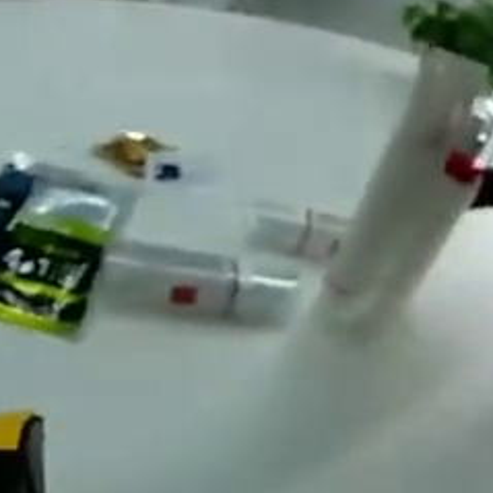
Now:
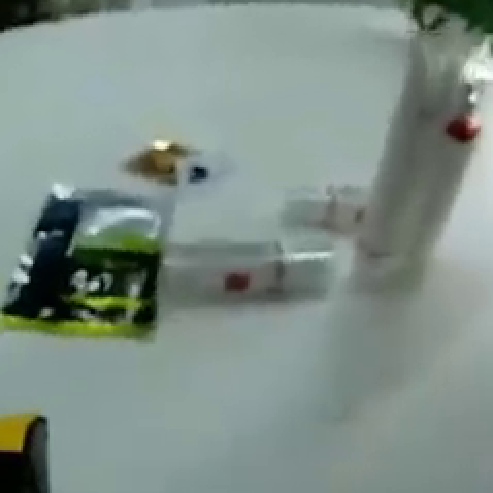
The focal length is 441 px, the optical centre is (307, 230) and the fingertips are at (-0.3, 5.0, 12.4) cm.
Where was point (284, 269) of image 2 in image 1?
[238, 291]
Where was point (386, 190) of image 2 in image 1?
[368, 224]
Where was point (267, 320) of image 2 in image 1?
[211, 342]
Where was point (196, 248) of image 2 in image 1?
[147, 250]
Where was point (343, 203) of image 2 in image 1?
[319, 230]
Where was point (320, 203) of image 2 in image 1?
[295, 225]
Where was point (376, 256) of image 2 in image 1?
[344, 294]
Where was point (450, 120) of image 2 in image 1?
[452, 155]
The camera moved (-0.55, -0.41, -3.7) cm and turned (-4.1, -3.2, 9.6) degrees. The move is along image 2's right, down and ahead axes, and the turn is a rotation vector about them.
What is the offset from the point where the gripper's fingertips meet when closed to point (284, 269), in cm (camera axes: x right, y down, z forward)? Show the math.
Match in image 1: (238, 291)
Lens distortion: too large to triangulate
Estimated depth ~ 30.4 cm
Right of the camera = (x - centre x) * depth / focal length = (284 - 307) * 30.4 / 441 = -1.6 cm
Down from the camera = (y - centre y) * depth / focal length = (269 - 230) * 30.4 / 441 = 2.7 cm
From the fingertips = (right, down, depth) - fingertips = (-1.6, 2.7, 30.4) - (-0.3, 5.0, 12.4) = (-1.3, -2.3, 18.0) cm
Is that point where the fingertips would close? no
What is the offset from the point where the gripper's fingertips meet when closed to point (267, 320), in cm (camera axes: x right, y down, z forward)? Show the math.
Match in image 1: (211, 342)
Lens distortion: too large to triangulate
Estimated depth ~ 29.5 cm
Right of the camera ~ -2.8 cm
Down from the camera ~ 6.2 cm
From the fingertips = (right, down, depth) - fingertips = (-2.8, 6.2, 29.5) - (-0.3, 5.0, 12.4) = (-2.5, 1.2, 17.1) cm
Is that point where the fingertips would close? no
